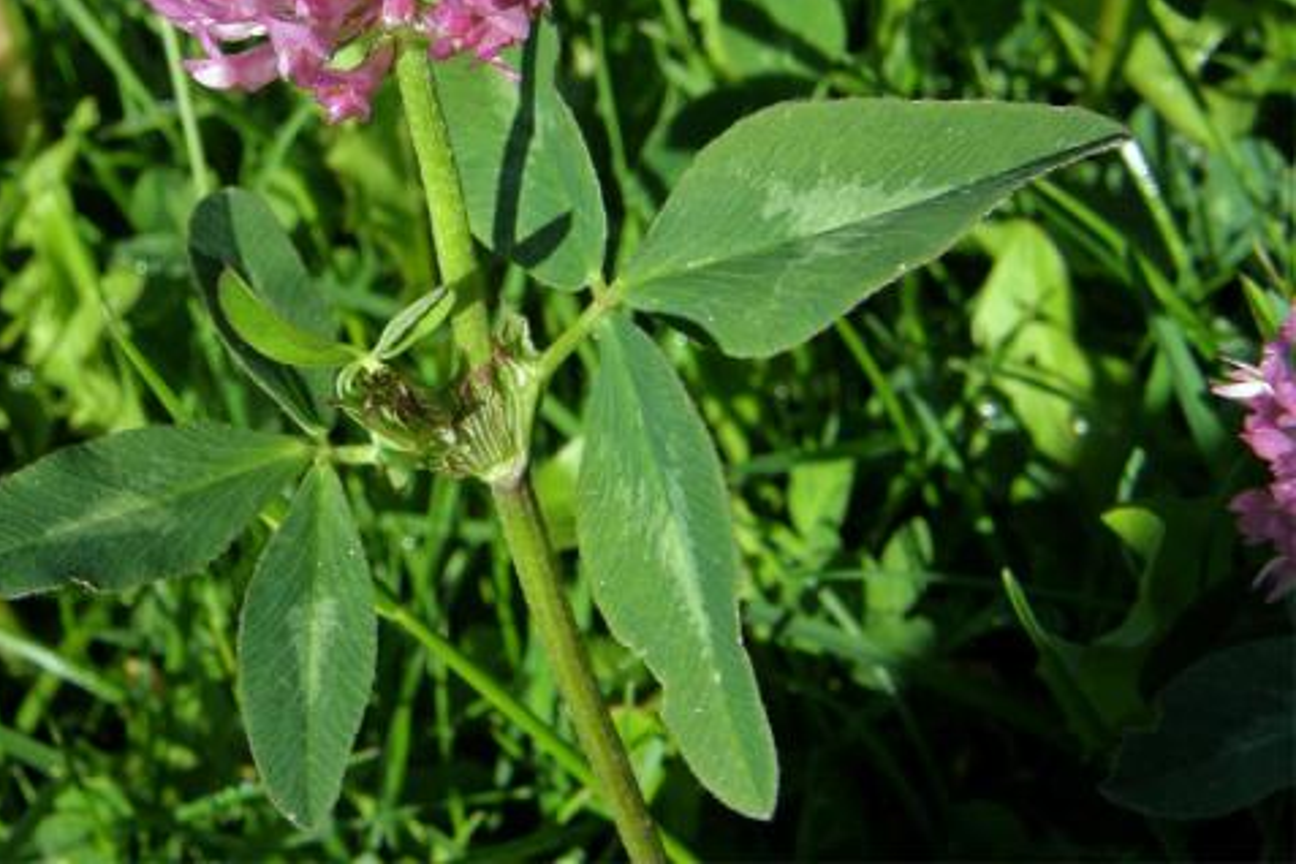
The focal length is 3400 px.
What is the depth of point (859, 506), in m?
0.250
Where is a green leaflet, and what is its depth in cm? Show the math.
Pixel: (835, 210)
Endpoints: (623, 292), (1101, 118)
Size in pixels = sqrt((1101 - 623)^2 + (292 - 118)^2) = 509 px
True size ≈ 2.8 cm
Distance = focal length * true size / size in pixels = 3400 * 2.8 / 509 = 18.7 cm
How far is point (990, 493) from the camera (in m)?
0.244
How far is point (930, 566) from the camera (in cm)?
23.9
